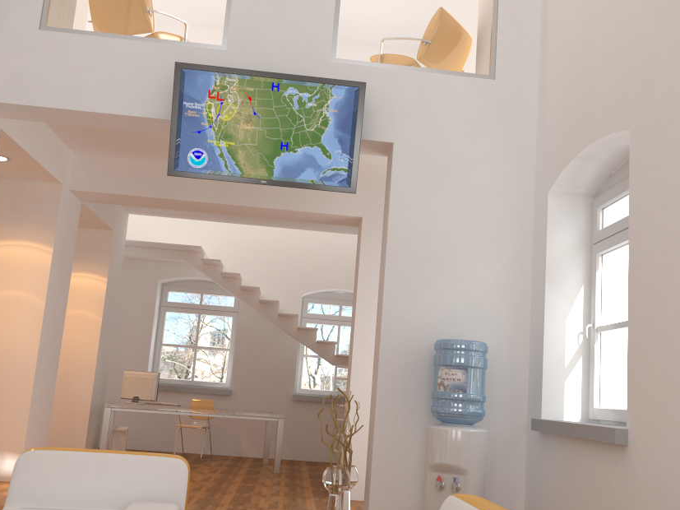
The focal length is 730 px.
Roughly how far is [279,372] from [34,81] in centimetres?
693

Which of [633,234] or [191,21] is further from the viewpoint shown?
[191,21]

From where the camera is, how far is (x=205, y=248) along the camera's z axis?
11812 millimetres

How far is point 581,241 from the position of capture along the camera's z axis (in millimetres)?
5241

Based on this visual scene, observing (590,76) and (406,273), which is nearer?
(590,76)

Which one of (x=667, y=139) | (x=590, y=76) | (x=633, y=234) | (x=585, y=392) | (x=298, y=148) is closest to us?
(x=667, y=139)

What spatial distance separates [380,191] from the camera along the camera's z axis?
8.07 m

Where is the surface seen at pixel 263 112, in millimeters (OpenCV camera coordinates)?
(-558, -1042, 5371)

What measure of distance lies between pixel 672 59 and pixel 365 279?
4.66 metres

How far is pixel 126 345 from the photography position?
11449 millimetres

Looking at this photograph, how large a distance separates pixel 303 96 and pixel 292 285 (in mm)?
6642

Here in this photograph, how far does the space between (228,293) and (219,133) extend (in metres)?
6.90

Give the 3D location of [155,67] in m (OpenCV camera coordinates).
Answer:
(-1.39, -1.42, 5.58)

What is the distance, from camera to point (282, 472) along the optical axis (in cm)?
950

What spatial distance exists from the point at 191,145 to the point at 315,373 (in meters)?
8.82

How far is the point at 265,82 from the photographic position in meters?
5.36

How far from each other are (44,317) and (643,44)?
19.9 feet

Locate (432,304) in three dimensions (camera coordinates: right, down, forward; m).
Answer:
(0.69, 0.37, 5.39)

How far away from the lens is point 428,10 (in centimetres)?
585

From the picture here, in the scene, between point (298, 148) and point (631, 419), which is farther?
point (298, 148)

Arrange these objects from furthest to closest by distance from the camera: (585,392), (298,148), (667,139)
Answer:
1. (298,148)
2. (585,392)
3. (667,139)

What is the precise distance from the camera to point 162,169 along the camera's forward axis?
26.1ft

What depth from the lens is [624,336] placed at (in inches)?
202
